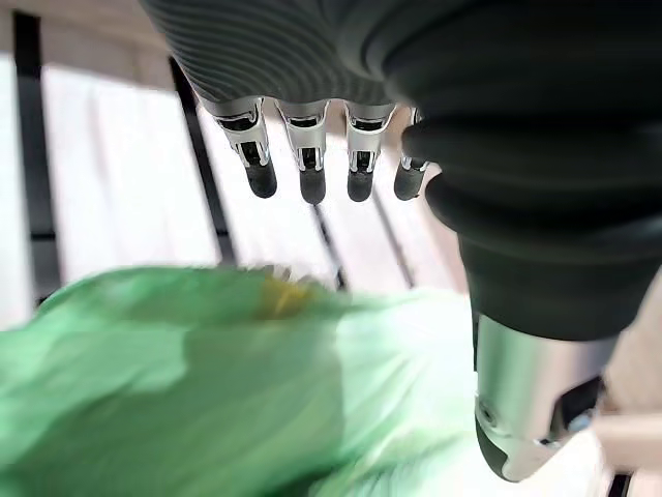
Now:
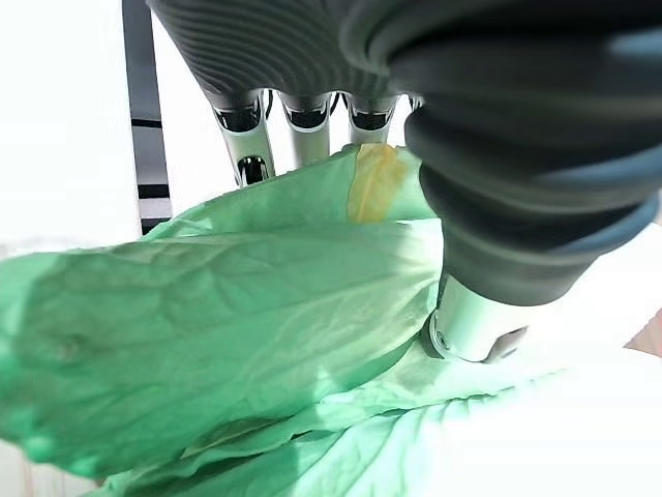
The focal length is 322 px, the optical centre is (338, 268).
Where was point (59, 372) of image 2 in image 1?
out of view
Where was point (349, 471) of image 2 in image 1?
out of view
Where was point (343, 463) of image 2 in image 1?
out of view
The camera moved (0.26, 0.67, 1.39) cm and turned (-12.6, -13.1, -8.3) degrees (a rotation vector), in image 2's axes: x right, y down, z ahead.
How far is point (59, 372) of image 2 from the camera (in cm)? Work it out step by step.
In image 1: out of view, so can't triangulate
Estimated depth ≈ 9.3 cm
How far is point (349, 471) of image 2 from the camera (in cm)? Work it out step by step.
In image 1: out of view, so can't triangulate
Estimated depth ≈ 10.1 cm
